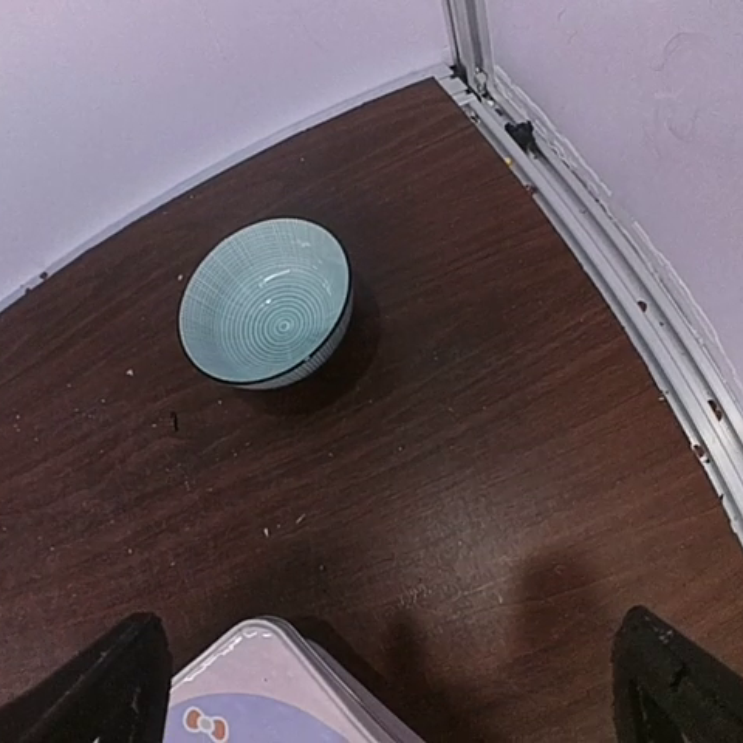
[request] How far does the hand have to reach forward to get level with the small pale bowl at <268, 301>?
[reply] roughly 10.3 in
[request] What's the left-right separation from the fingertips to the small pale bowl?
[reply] 3.0 in left
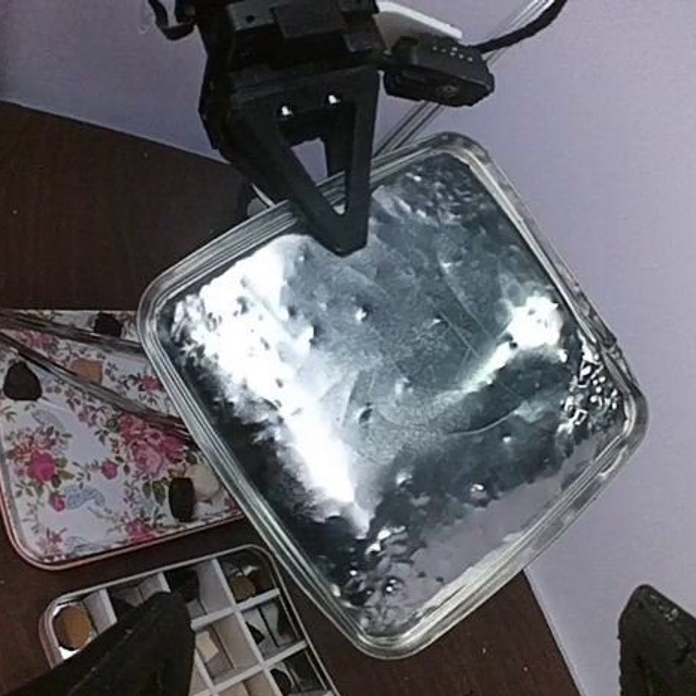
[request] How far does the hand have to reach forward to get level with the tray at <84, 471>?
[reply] roughly 8.2 in
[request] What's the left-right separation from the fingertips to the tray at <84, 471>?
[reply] 9.6 in left
